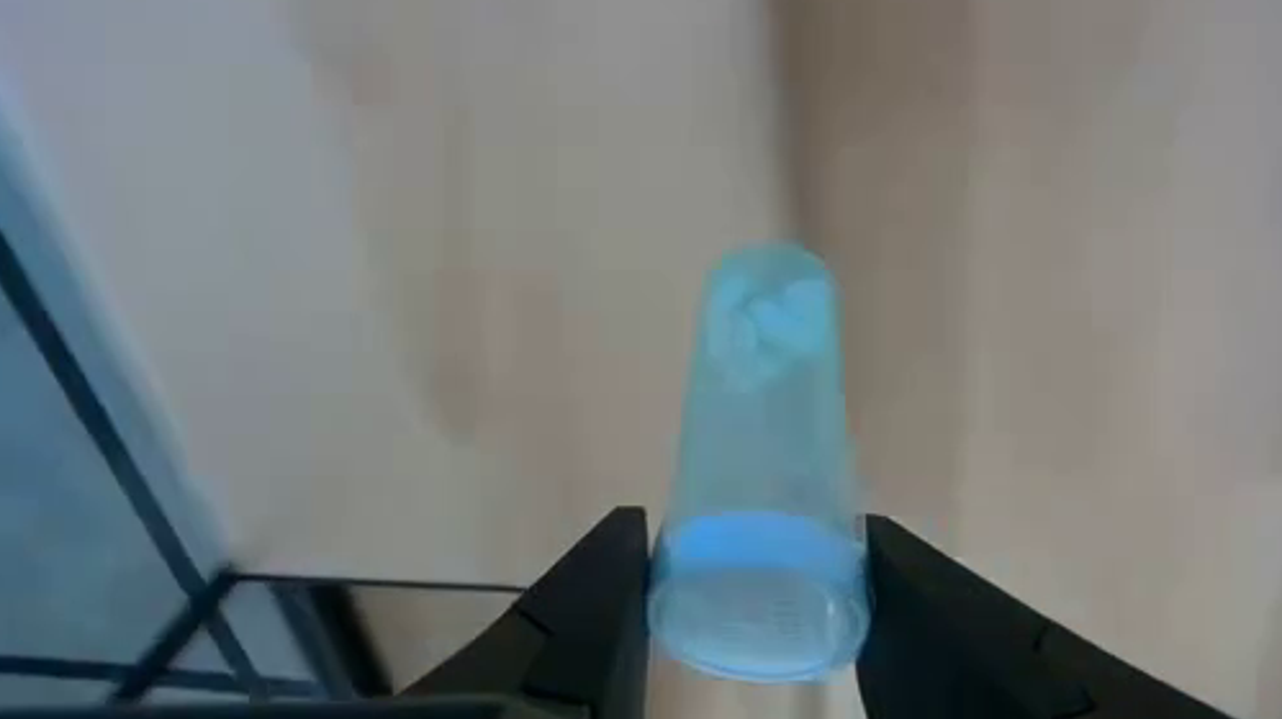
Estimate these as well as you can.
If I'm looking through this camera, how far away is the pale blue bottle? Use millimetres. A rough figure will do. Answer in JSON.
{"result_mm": 85}

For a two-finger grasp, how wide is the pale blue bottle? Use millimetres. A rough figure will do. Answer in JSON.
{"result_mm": 20}

